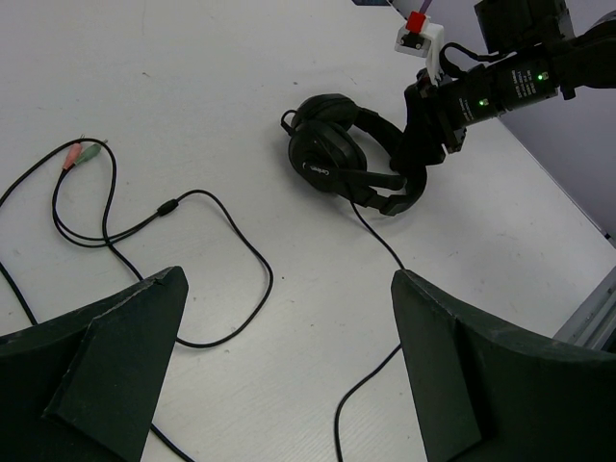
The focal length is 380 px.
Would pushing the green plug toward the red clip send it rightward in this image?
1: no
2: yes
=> 2: yes
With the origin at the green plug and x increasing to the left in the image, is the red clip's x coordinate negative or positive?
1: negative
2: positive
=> 1: negative
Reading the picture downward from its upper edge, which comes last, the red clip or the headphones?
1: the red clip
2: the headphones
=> 2: the headphones
